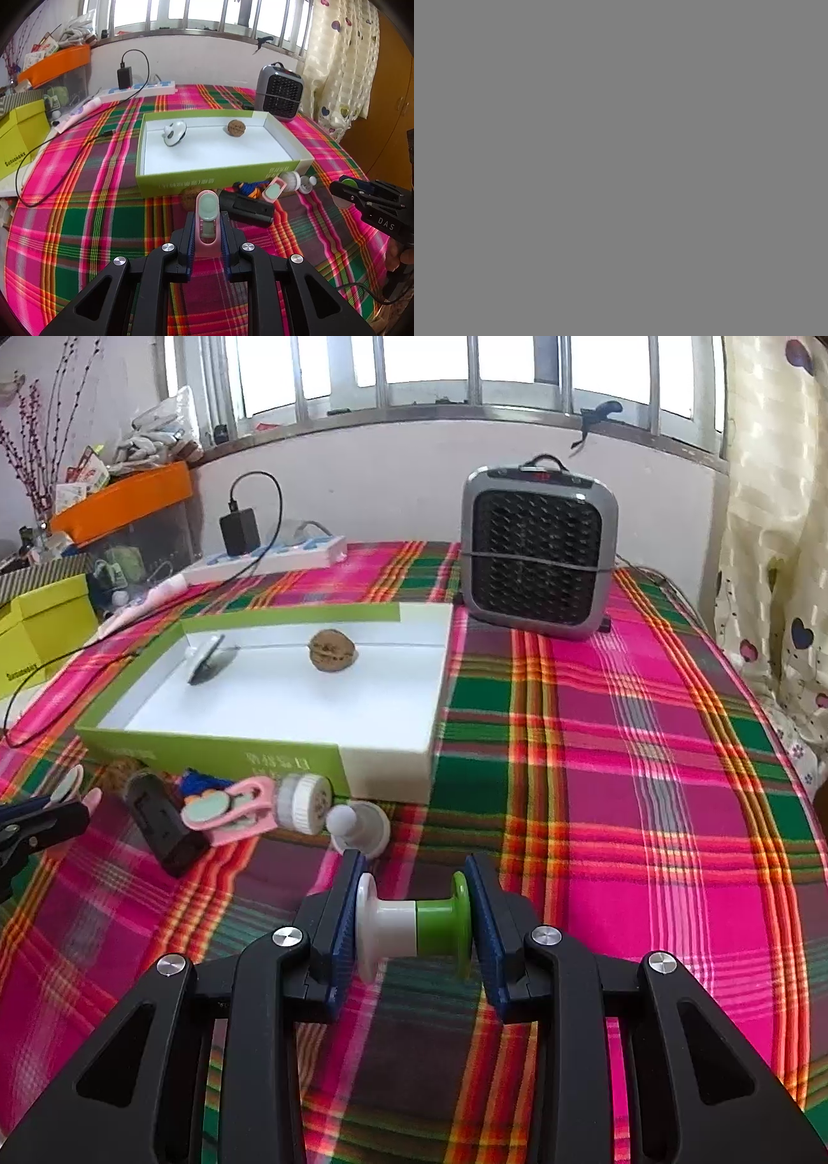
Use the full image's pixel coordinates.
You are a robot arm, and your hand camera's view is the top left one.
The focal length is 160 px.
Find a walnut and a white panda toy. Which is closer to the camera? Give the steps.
Walnut: at (236, 127), depth: about 25.6 cm
White panda toy: at (175, 133), depth: about 22.7 cm
Compare the depths: 22.7 < 25.6
Closer to the camera: white panda toy
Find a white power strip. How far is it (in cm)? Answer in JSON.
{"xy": [156, 90], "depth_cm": 38.6}
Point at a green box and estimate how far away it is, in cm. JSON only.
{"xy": [220, 178], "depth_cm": 17.3}
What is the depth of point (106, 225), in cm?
13.9
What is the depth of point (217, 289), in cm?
11.2
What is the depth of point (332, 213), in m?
0.177
